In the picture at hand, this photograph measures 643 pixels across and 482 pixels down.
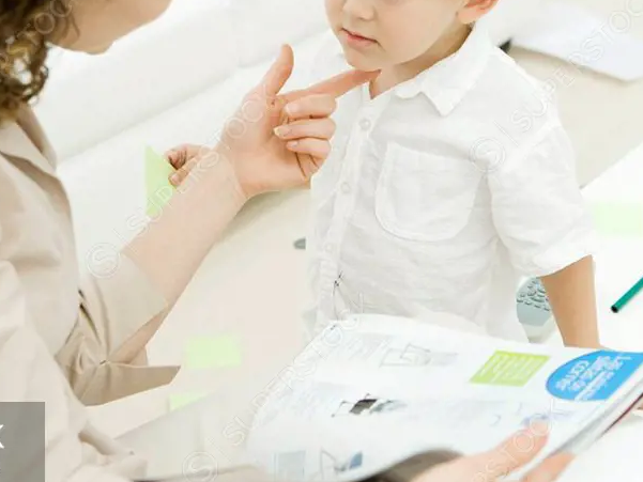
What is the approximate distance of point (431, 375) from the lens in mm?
902

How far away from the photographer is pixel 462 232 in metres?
1.30

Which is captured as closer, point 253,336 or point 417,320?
point 417,320

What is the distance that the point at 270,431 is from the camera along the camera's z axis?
0.84m

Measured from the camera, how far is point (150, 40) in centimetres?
205

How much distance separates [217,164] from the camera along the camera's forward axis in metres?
1.23

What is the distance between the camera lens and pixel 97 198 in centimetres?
202

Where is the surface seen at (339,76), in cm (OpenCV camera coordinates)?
(2, -19, 127)

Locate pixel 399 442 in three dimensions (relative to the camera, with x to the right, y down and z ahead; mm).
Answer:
(56, 146, 816)

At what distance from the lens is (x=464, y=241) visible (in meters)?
1.31

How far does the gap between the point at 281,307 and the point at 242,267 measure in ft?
0.49

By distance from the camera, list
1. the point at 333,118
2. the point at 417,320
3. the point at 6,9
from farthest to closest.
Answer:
the point at 333,118 > the point at 417,320 > the point at 6,9

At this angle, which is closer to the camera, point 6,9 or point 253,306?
point 6,9

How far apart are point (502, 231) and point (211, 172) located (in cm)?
33

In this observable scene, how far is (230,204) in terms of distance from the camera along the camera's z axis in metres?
1.22

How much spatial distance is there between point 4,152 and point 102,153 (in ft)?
3.81

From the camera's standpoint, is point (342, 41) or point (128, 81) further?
point (128, 81)

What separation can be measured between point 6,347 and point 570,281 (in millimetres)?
658

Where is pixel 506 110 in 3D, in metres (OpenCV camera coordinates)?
(0.20, -0.14, 1.24)

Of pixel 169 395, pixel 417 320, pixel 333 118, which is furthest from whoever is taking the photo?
pixel 169 395

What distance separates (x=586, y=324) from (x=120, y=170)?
1.09 meters

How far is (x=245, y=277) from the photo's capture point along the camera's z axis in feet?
7.42

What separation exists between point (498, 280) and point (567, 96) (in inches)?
57.1
